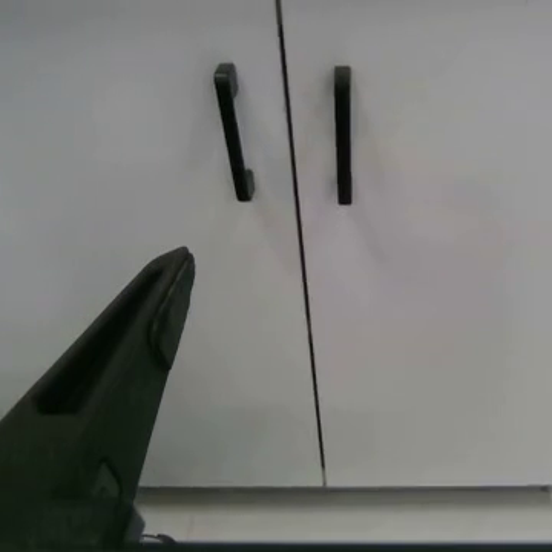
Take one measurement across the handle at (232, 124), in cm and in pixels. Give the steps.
Actual size ~ 10.0 cm
Opposite edges: (223, 63), (244, 201)
Apparent size = sqrt((244 - 223)**2 + (201 - 63)**2) = 140 px
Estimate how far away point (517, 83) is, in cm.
35.1
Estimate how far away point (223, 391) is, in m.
0.583
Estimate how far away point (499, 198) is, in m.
0.410
